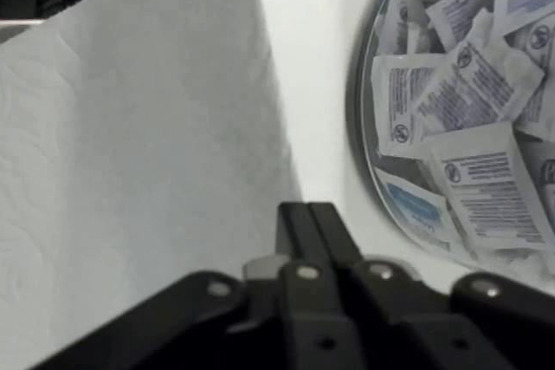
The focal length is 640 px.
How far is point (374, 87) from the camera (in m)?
0.344
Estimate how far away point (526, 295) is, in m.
0.119
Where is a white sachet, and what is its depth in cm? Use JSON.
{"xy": [475, 162], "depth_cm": 28.9}
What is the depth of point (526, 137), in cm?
26.3
